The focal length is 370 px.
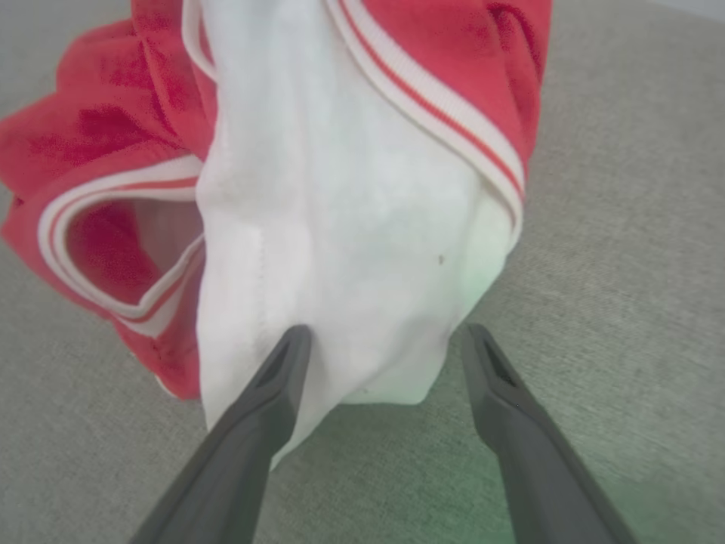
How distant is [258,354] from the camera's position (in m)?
0.100

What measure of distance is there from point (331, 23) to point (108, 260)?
0.280 ft

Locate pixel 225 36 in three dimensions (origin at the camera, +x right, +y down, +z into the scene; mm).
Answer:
(-32, -55, 89)

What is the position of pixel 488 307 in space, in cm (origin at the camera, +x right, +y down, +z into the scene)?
(4.8, 1.4, 14.1)

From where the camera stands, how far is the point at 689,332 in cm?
12.7

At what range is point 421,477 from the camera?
12.3cm

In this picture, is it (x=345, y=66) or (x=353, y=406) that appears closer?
(x=345, y=66)

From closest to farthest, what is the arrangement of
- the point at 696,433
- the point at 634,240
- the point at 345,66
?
the point at 345,66 → the point at 696,433 → the point at 634,240

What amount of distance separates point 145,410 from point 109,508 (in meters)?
0.035

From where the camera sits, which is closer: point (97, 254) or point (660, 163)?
point (97, 254)

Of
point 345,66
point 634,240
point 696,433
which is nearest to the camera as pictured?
point 345,66

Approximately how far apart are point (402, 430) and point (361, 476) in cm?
2.0

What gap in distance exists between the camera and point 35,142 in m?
0.116

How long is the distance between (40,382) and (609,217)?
252 millimetres

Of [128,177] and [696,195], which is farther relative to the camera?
[696,195]

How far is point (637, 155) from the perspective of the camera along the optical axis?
0.164m

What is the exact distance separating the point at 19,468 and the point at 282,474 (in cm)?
11.4

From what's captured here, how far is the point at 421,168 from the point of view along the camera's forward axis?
0.295 feet

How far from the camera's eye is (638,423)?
0.387 ft

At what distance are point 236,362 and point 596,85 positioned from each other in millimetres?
217

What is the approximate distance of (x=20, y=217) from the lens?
9.6 cm

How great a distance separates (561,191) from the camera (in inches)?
6.24

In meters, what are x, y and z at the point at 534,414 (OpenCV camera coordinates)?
(0.034, 0.029, 0.074)
